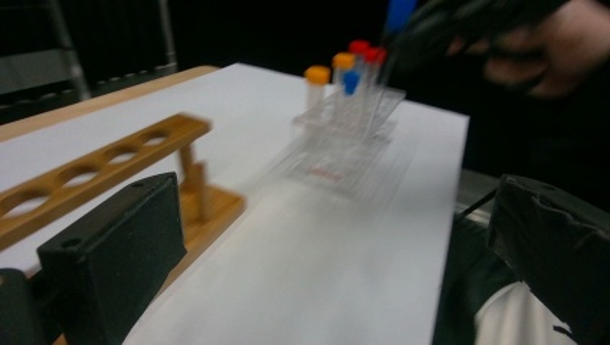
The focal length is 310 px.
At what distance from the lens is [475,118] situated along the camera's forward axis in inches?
47.28

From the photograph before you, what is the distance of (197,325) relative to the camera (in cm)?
20.6

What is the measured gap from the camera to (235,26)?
129.7 centimetres

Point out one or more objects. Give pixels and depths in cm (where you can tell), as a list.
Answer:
- clear holder [344,122]
- rack [107,166]: 20.2 cm

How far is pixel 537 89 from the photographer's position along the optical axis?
0.273 m

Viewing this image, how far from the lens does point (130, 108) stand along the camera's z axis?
47.8 centimetres

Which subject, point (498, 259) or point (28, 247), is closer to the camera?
point (28, 247)

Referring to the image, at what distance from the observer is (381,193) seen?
1.125ft

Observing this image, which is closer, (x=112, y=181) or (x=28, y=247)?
(x=112, y=181)

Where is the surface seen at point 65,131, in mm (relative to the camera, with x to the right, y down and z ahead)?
(-313, -54, 405)

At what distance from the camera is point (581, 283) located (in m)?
0.060

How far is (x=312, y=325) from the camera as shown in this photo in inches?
8.33

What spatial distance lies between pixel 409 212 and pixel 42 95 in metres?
2.383

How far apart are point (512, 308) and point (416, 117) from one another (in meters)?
0.347

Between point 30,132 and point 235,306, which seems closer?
point 235,306

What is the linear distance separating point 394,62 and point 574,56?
0.136 metres

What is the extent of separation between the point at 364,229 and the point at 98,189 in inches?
8.42

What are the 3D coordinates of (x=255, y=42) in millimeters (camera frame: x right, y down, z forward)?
(-204, -537, 1281)
